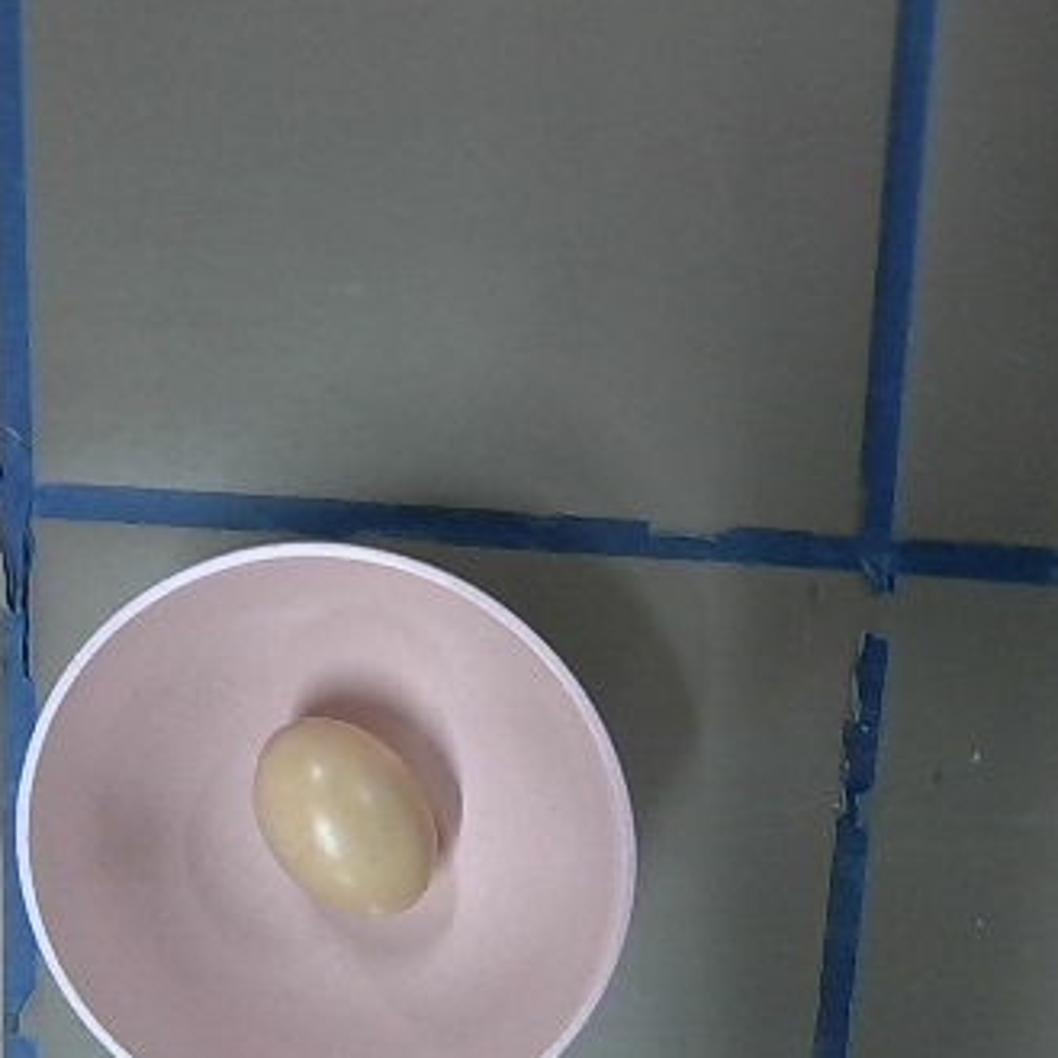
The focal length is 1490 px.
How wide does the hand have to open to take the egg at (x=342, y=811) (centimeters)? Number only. 5.7
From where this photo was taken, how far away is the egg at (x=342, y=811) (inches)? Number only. 15.1
